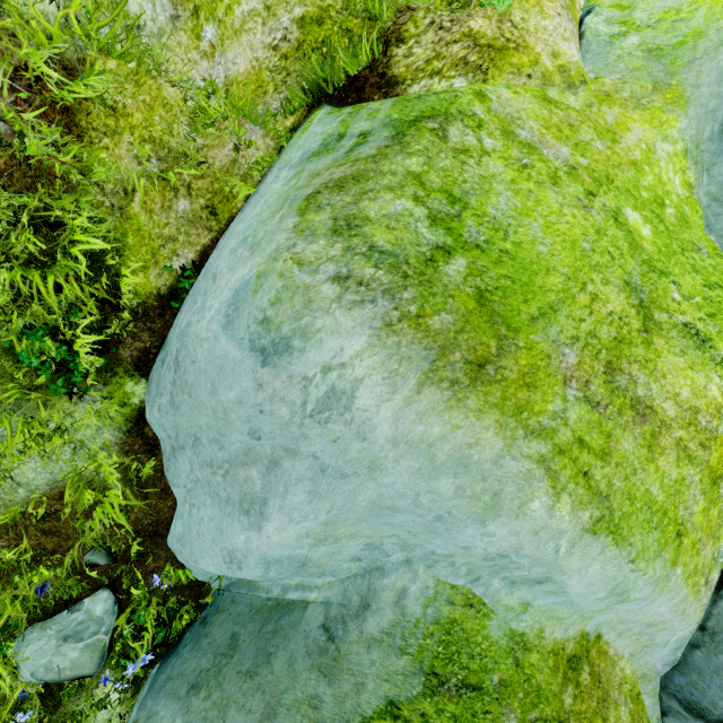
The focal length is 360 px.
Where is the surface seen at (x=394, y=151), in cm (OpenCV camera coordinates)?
(19, -120, 207)

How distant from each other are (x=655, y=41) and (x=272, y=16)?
323cm

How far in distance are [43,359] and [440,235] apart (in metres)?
2.76

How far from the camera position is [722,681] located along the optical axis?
6.95ft

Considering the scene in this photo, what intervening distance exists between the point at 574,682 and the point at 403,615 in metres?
1.11

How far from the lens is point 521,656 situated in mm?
1979

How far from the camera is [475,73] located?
109 inches

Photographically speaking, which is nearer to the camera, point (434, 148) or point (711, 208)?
point (434, 148)

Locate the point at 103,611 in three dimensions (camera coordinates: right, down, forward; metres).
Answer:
(-2.00, 1.94, 2.80)

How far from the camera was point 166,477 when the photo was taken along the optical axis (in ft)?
10.1

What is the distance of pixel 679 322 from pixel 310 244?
2.42 meters

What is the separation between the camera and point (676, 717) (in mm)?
2322

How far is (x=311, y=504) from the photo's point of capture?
6.50 feet

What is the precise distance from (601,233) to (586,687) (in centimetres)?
279

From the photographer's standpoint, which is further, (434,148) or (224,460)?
(224,460)

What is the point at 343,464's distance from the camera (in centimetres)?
186

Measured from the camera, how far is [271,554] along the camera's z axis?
7.12ft

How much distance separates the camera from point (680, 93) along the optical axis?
307 cm

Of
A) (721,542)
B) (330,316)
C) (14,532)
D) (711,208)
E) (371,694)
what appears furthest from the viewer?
(711,208)

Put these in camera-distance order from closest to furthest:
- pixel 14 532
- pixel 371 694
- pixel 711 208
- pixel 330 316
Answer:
pixel 330 316, pixel 371 694, pixel 14 532, pixel 711 208

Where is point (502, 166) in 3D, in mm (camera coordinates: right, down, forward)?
(867, -1201, 2229)

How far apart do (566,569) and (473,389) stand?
1003 mm

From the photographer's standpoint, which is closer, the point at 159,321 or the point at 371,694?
the point at 371,694
